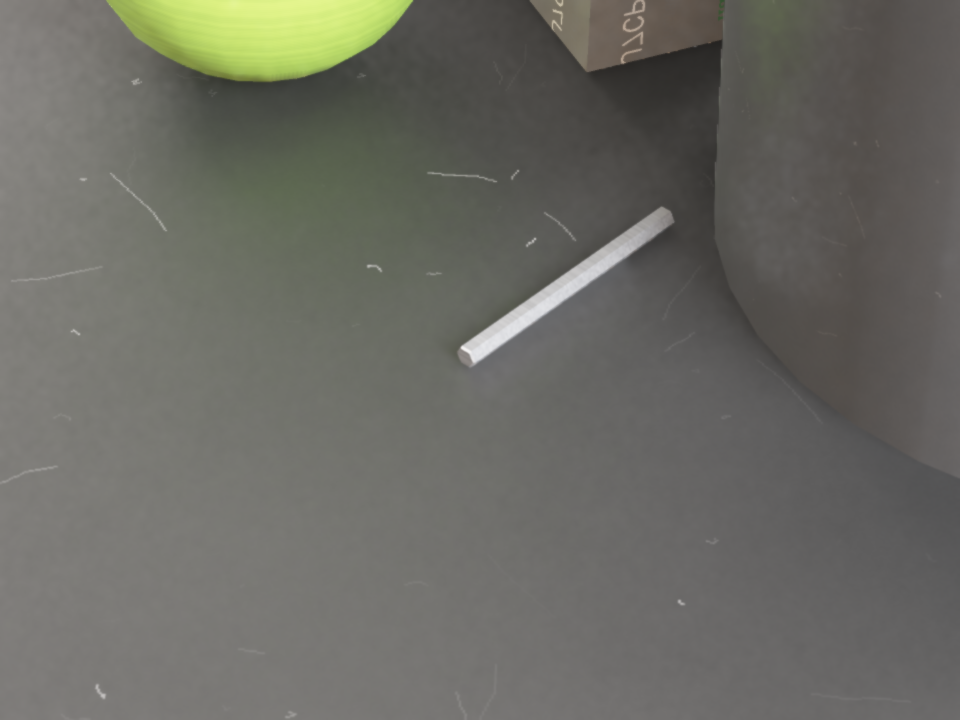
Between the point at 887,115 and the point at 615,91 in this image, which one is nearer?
the point at 887,115

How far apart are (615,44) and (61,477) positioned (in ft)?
0.615

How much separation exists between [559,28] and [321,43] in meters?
0.071

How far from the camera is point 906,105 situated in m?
0.659

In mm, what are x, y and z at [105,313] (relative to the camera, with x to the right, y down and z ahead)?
(-80, -10, 739)

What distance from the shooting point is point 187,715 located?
25.53 inches

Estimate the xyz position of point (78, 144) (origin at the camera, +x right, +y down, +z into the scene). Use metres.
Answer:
(-0.091, -0.049, 0.784)

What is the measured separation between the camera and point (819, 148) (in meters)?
0.687

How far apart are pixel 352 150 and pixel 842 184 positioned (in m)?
0.143

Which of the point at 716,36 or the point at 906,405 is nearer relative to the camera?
the point at 906,405

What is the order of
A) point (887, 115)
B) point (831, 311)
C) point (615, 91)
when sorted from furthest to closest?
point (615, 91)
point (831, 311)
point (887, 115)

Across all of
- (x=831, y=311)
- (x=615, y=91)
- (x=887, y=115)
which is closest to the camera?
(x=887, y=115)

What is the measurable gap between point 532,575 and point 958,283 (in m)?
0.101

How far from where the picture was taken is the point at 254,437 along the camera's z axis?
70.9 centimetres

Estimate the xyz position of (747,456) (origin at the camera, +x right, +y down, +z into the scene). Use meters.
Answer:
(0.055, 0.020, 0.709)

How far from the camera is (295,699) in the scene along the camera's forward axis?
65.2 centimetres

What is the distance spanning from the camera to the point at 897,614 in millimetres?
674

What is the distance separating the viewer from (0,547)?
2.238ft

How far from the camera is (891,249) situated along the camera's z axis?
0.682m

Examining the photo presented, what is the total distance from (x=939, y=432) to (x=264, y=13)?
179 mm

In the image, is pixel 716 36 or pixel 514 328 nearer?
pixel 514 328

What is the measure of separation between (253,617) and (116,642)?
0.088ft

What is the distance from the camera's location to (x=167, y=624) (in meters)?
0.667
